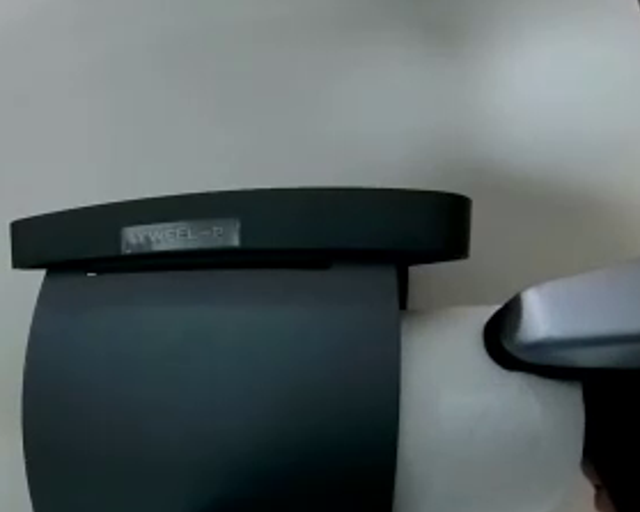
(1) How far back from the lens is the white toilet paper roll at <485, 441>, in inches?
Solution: I'd estimate 3.5 inches.
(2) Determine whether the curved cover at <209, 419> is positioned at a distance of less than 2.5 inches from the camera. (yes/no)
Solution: No.
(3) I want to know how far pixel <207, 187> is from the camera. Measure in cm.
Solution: That's 22.1 centimeters.
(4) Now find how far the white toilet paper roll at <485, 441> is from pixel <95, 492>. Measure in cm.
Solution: Estimated: 12.6 centimeters.
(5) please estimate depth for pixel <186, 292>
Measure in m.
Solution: It's about 0.105 meters away.
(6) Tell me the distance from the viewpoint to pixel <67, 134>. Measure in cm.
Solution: 23.3 centimeters, roughly.
